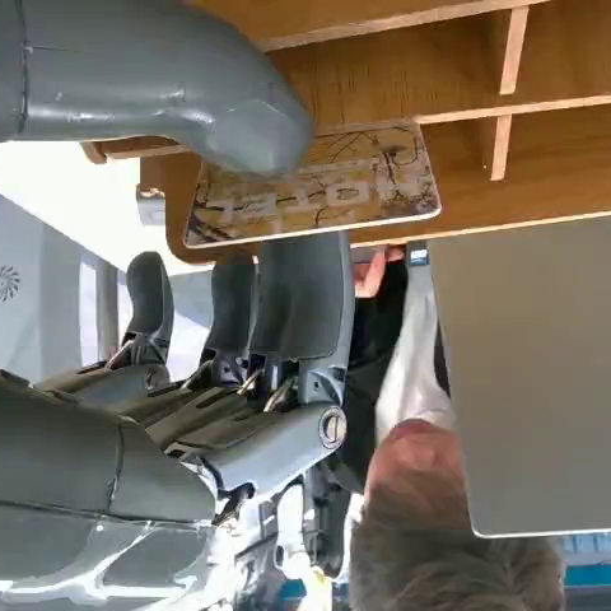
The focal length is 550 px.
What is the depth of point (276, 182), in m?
0.130
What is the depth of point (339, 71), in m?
0.138
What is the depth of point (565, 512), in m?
0.282
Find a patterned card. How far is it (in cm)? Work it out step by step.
Pixel: (359, 185)
Edges: (194, 201), (431, 169)
Size in pixels = sqrt((431 - 194)^2 + (201 - 169)^2) = 239 px
Actual size: about 5.6 cm
Depth = focal length * actual size / size in pixels = 550 * 5.6 / 239 = 12.9 cm
